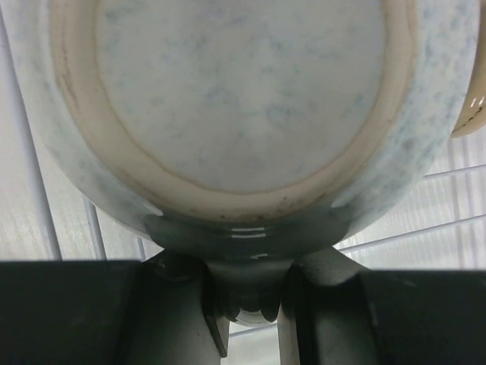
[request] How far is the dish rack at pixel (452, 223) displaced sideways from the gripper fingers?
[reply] 0.121 meters to the right, more or less.
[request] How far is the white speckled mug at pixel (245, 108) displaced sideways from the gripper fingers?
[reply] 0.002 meters to the left, more or less.
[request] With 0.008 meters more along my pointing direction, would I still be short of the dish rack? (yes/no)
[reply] yes
